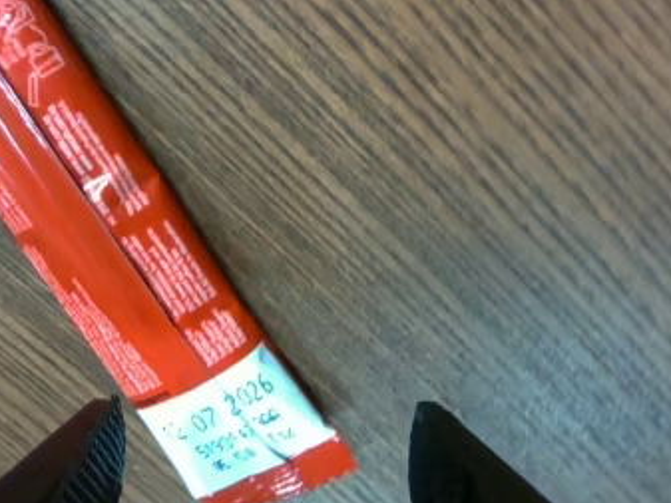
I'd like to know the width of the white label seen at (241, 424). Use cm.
approximately 2.9 cm
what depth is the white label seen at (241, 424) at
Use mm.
approximately 122 mm
